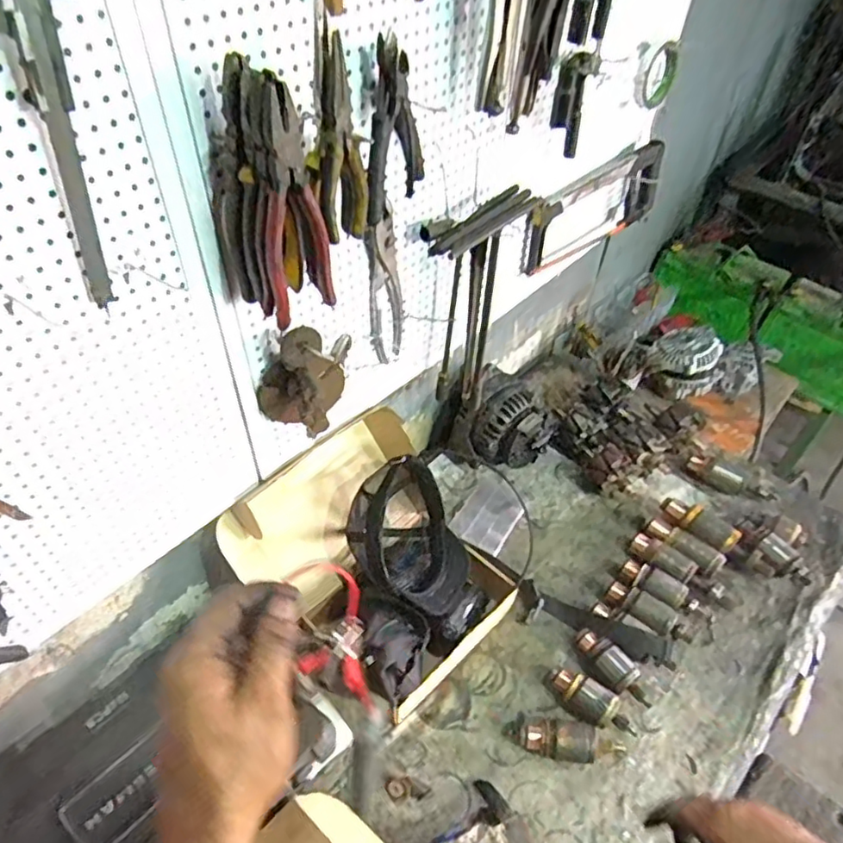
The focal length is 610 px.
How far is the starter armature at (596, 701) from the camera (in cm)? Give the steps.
Opposite edges: (546, 675), (636, 732)
Real size: about 15.4 cm
Size in pixels = sqrt((636 - 546)^2 + (732 - 675)^2) = 107 px
Distance from the camera = focal length * real size / size in pixels = 610 * 15.4 / 107 = 87.8 cm
